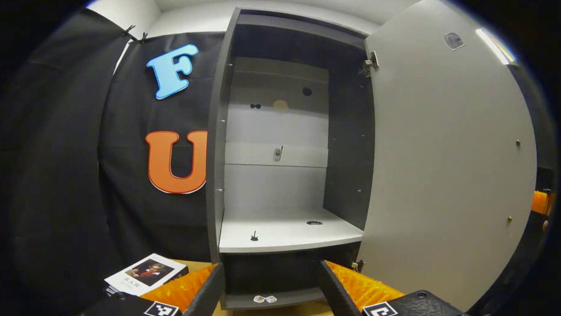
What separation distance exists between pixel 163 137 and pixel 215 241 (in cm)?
52.6

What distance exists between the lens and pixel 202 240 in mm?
628

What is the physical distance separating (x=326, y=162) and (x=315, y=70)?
33.9cm

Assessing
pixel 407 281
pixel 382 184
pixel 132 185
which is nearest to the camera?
pixel 407 281

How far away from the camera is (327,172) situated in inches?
21.56

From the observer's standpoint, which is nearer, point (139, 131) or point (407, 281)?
point (407, 281)

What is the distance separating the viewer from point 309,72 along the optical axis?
554 mm

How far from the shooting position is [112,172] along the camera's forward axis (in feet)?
1.741

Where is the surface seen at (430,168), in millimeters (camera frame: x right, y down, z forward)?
(217, 9, 216)

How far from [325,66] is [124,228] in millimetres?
1007

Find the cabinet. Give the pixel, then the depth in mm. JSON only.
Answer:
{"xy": [279, 144], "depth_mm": 525}

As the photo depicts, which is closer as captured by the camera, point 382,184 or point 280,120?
point 382,184

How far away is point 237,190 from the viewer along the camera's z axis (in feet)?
1.621

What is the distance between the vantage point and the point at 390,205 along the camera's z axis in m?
0.289

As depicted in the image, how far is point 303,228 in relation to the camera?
385 millimetres

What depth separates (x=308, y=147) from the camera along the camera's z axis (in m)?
0.544

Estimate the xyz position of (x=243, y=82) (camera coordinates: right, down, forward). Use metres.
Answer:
(-0.103, -0.248, 0.504)

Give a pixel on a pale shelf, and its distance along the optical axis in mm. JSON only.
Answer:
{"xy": [288, 234], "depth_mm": 355}

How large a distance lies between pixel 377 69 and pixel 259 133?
1.142 feet

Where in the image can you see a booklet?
[144, 273]
